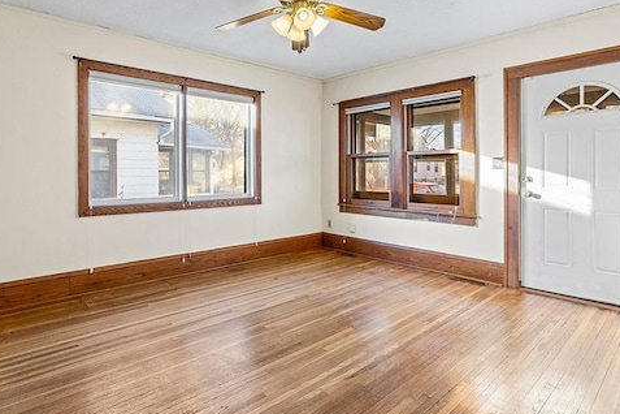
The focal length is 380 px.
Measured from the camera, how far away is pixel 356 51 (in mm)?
4675

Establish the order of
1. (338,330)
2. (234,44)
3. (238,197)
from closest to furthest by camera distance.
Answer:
(338,330)
(234,44)
(238,197)

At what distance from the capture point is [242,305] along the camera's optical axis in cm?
355

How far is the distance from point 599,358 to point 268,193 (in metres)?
3.87

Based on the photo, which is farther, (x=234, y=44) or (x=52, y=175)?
(x=234, y=44)

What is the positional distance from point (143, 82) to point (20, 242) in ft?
6.72

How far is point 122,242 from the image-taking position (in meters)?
4.01

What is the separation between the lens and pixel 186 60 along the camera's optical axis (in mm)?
4414

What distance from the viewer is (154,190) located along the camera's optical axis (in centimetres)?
430

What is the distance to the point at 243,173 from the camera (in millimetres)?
5286

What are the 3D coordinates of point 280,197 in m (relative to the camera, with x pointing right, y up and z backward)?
(-0.46, 0.15, -5.67)

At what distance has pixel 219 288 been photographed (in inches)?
159

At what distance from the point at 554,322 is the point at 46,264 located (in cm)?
450

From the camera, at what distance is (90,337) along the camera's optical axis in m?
2.74

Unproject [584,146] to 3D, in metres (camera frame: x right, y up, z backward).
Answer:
(2.54, 0.58, -3.87)

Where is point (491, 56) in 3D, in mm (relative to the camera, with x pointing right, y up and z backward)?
(1981, 1662, -4393)

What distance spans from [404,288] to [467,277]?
950 millimetres

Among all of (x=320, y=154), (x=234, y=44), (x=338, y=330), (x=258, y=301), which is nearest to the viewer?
(x=338, y=330)

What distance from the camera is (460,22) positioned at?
3884 millimetres

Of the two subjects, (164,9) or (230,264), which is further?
(230,264)

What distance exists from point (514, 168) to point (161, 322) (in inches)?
150

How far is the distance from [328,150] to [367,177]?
30.9 inches

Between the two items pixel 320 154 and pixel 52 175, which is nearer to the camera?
pixel 52 175
